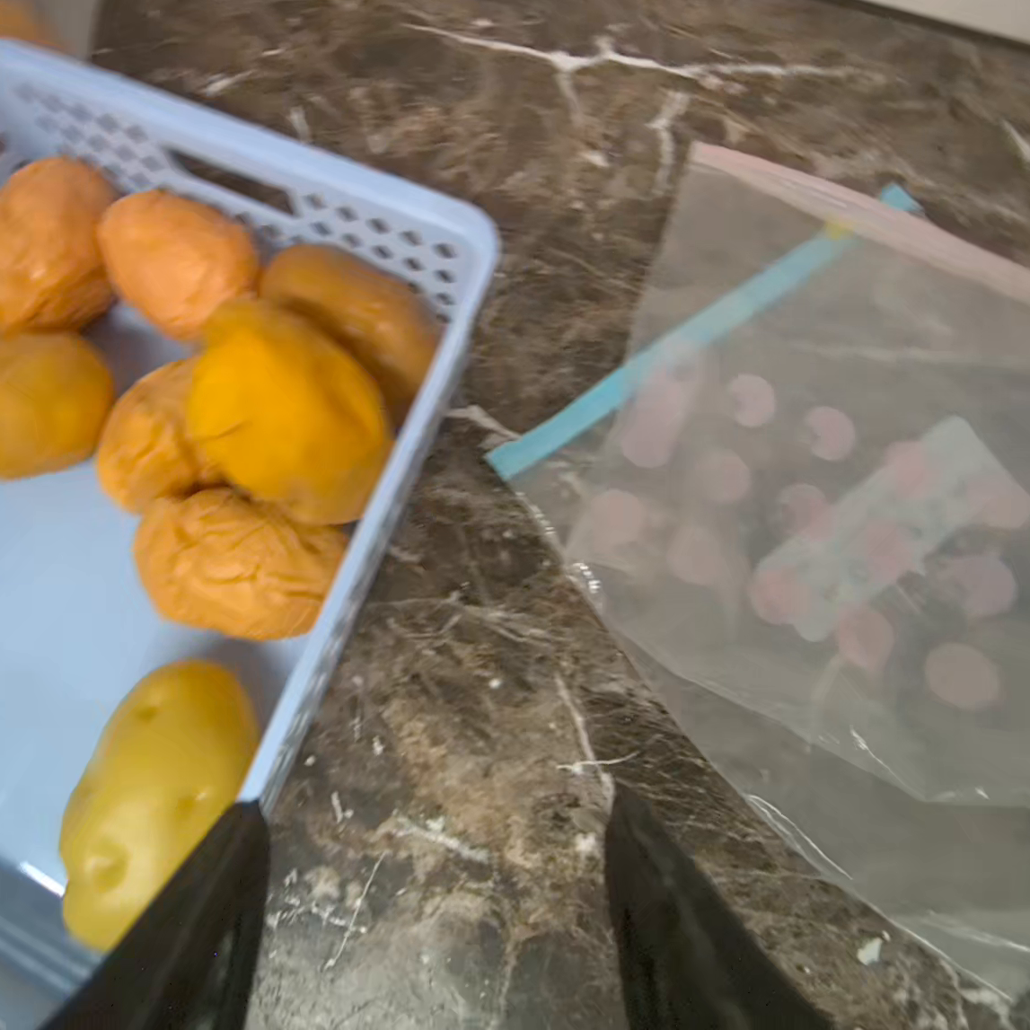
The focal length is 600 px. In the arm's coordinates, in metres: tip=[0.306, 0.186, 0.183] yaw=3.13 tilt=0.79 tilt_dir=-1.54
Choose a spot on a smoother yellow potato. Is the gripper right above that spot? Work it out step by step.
Smoother yellow potato: at (158, 788)
Going straight down, the gripper lands at: (454, 751)
Gap right in the picture ≈ -0.102 m
Gap up in the picture ≈ -0.009 m
Picture right, in the arm's axes = (cos(yaw), sin(yaw)) = (cos(3.13), sin(3.13)) = (-1.000, 0.012)
Picture up, in the arm's axes = (-sin(yaw), cos(yaw)) = (-0.012, -1.000)
Move = gap right × picture right + gap up × picture up = -0.102 × (-1.000, 0.012) + (-0.009) × (-0.012, -1.000) = (0.102, 0.008) m
Target = tip + move = (0.306, 0.186) + (0.102, 0.008) = (0.408, 0.194) m
Distance to move = √(0.102² + 0.008²) = 0.102 m
Lined up (within 0.02 m)? 0.102 ≥ 0.02, so no
